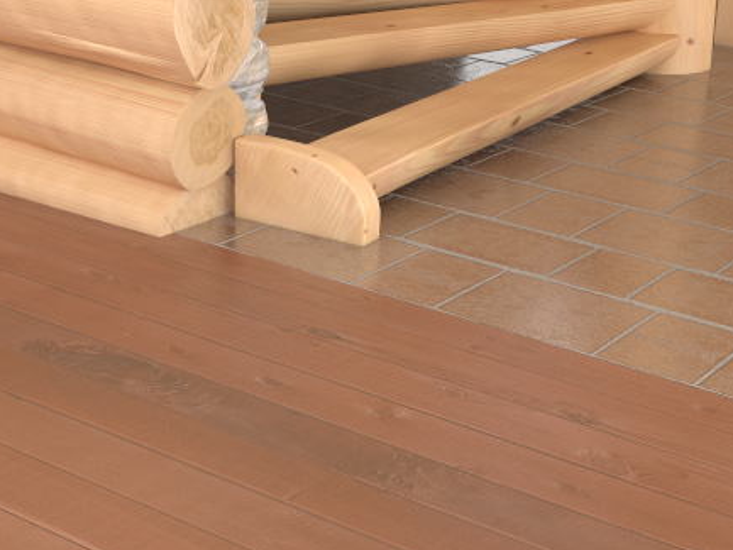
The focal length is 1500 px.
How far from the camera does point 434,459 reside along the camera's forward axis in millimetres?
3456

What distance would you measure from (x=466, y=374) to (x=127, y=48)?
1614 millimetres

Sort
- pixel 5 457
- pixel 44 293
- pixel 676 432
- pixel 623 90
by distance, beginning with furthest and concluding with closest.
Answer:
pixel 623 90 → pixel 44 293 → pixel 676 432 → pixel 5 457

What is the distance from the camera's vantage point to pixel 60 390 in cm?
374

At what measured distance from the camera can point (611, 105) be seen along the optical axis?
261 inches

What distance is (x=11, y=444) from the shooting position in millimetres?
3467

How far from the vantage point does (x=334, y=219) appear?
482 centimetres

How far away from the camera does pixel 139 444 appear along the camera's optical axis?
348 centimetres

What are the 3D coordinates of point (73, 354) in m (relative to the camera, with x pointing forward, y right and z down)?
(3.94, -0.76, 0.21)

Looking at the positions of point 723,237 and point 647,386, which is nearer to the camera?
point 647,386

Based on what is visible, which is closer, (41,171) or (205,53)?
(205,53)

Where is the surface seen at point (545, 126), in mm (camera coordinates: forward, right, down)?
(6276, 753, -625)

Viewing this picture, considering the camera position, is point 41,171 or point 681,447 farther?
point 41,171

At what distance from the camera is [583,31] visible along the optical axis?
6737 millimetres

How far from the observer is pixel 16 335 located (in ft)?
13.3

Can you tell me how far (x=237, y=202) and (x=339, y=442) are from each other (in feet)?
5.43

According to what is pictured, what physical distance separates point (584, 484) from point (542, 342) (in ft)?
2.64

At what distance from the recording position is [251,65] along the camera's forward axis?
16.4 feet

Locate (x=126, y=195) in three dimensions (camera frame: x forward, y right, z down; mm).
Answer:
(4912, -780, -259)

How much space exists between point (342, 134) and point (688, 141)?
5.35 feet

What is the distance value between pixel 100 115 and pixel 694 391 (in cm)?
216

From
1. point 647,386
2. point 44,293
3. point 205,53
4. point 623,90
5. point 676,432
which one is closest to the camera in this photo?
point 676,432

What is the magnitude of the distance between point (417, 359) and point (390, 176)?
3.81 feet
